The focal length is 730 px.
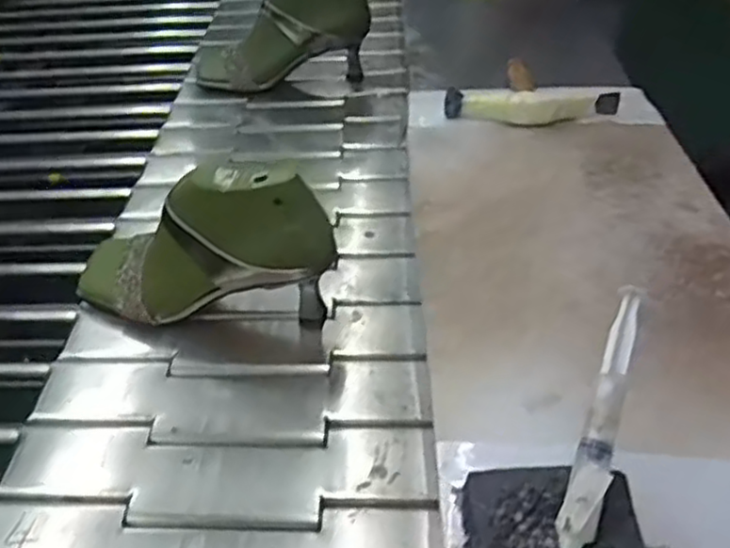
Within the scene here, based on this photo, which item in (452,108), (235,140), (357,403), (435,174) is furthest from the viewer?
(235,140)

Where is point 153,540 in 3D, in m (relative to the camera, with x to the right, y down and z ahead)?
(-0.133, 0.168, 0.459)

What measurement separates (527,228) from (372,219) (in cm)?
17.4

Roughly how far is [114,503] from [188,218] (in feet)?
0.676

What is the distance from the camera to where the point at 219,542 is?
0.456 metres

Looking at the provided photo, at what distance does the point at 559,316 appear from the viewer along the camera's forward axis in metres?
0.518

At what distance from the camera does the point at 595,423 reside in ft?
1.217

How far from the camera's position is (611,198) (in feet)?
2.042

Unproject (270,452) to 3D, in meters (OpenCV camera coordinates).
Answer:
(-0.066, 0.124, 0.510)

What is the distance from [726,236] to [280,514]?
0.407m

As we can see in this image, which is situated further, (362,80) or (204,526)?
(362,80)

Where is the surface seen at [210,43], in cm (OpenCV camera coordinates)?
(-23.9, -35.6, 111.0)

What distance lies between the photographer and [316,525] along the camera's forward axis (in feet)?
1.525

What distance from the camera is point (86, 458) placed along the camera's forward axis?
0.511 meters

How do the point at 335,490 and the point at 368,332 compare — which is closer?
the point at 335,490

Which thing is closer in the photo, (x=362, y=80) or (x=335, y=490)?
(x=335, y=490)

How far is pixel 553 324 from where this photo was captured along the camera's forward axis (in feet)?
1.684

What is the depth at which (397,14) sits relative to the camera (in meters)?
1.107

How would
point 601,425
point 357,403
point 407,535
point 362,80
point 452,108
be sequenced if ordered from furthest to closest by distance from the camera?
point 362,80
point 452,108
point 357,403
point 407,535
point 601,425

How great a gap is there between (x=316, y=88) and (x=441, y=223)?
0.418m

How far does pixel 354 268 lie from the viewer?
2.145ft

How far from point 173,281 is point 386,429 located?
0.209 m

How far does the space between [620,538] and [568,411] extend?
102 mm
